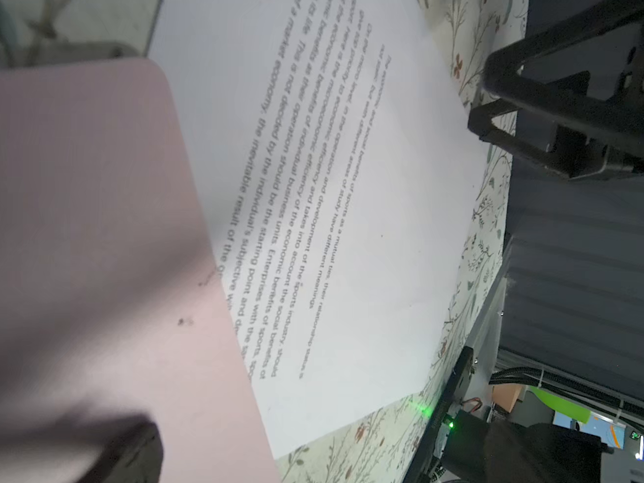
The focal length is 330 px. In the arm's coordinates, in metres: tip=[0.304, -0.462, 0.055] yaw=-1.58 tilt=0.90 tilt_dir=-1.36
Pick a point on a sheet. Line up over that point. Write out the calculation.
Sheet: at (336, 156)
Where the gripper would land: (233, 383)
Error right in the image ≈ 0.056 m
Error up in the image ≈ 0.072 m
Image right, in the arm's axes = (cos(yaw), sin(yaw)) = (cos(-1.58), sin(-1.58)) = (-0.009, -1.000)
Image up, in the arm's axes = (-sin(yaw), cos(yaw)) = (1.000, -0.009)
Move = error right * image right + error up * image up = 0.056 * (-0.009, -1.000) + 0.072 * (1.000, -0.009) = (0.071, -0.057) m
New position = tip + move = (0.304, -0.462) + (0.071, -0.057) = (0.375, -0.519) m
Length of the move = sqrt(0.071^2 + (-0.057)^2) = 0.091 m
Already lined up (within 0.02 m)? 0.091 >= 0.02, so no
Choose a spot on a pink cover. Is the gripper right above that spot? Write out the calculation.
Pink cover: at (38, 307)
Where the gripper would land: (233, 383)
Error right in the image ≈ -0.046 m
Error up in the image ≈ 0.045 m
Image right, in the arm's axes = (cos(yaw), sin(yaw)) = (cos(-1.58), sin(-1.58)) = (-0.009, -1.000)
Image up, in the arm's axes = (-sin(yaw), cos(yaw)) = (1.000, -0.009)
Move = error right * image right + error up * image up = -0.046 * (-0.009, -1.000) + 0.045 * (1.000, -0.009) = (0.045, 0.046) m
New position = tip + move = (0.304, -0.462) + (0.045, 0.046) = (0.349, -0.416) m
Length of the move = sqrt(0.045^2 + 0.046^2) = 0.064 m
Lined up (within 0.02 m)? 0.064 >= 0.02, so no
